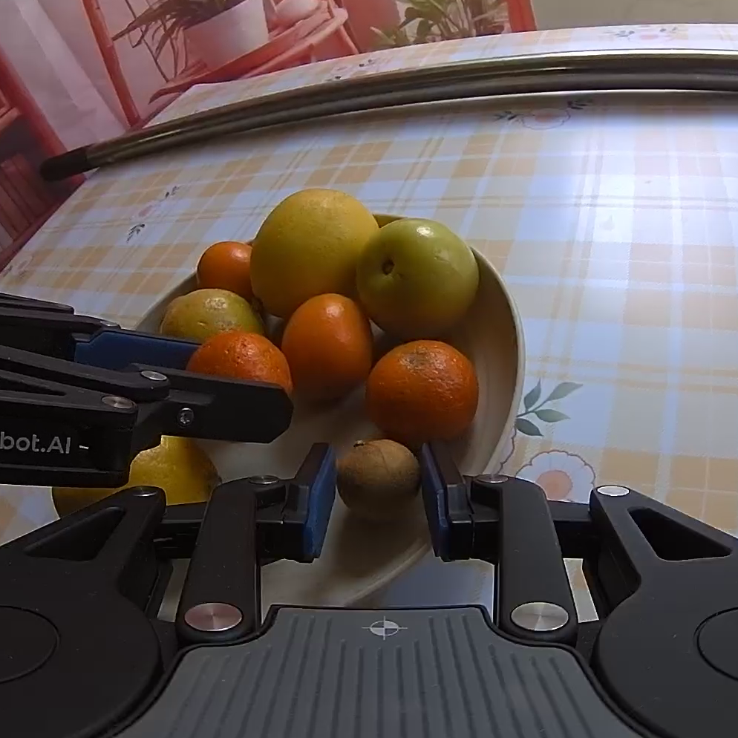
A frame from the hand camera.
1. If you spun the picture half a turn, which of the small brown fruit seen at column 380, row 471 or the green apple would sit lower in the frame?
the green apple
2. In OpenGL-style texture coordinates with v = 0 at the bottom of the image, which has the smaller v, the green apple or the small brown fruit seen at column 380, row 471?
the small brown fruit
